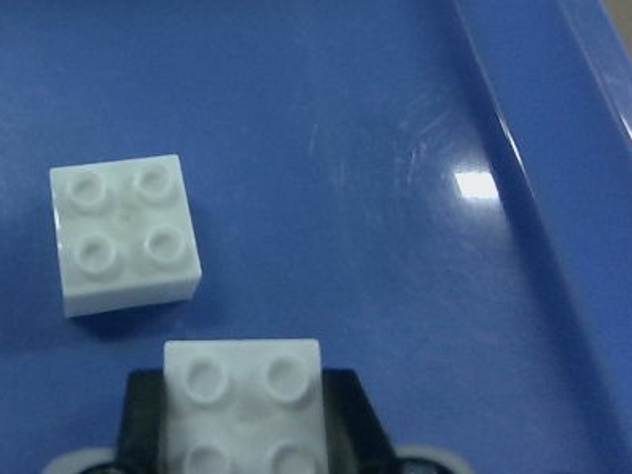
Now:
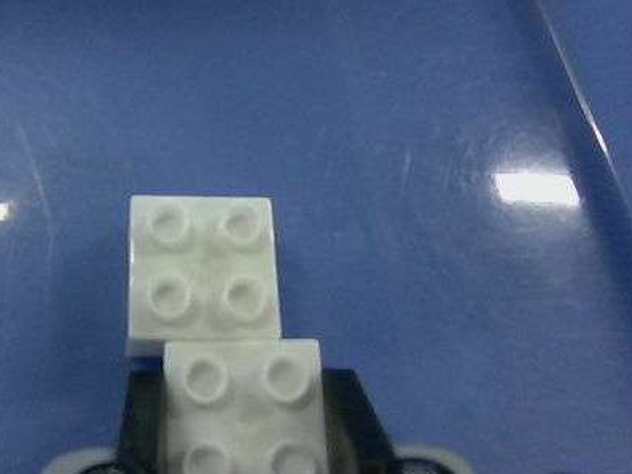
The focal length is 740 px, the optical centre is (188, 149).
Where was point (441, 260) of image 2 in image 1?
[345, 206]
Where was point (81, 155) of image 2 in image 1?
[16, 113]
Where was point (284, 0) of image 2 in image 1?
out of view
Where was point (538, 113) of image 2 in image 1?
[440, 76]
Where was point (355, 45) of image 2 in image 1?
[273, 15]
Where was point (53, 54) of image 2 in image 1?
out of view
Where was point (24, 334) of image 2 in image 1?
out of view
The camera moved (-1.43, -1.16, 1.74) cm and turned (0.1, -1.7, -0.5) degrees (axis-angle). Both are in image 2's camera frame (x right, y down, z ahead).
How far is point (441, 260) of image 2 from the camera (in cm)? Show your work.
Same point in image 1: (345, 206)
Lens distortion: small
Without the rotation = (345, 206) rotated by (-0.1, 1.7, 0.5) degrees = (368, 209)
Parallax in x = 368 − 441 = -73 px
Pixels from centre = 368 − 188 = 180 px
Depth = (focal length × move right − pixels from centre × move ahead) / parallax = (740 × (-1.43) − 180 × 1.74) / (-73) = (-1058.2 − 313.2) / (-73) = -1371.4 / (-73) = 18.8 cm
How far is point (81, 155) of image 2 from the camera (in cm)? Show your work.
Same point in image 1: (16, 113)
Lens distortion: small
Without the rotation = (16, 113) rotated by (-0.1, 1.7, 0.5) degrees = (39, 113)
Parallax in x = 39 − 81 = -42 px
Pixels from centre = 39 − 188 = -149 px
Depth = (focal length × move right − pixels from centre × move ahead) / parallax = (740 × (-1.43) − (-149) × 1.74) / (-42) = (-1058.2 − (-259.26)) / (-42) = -798.94 / (-42) = 19.0 cm
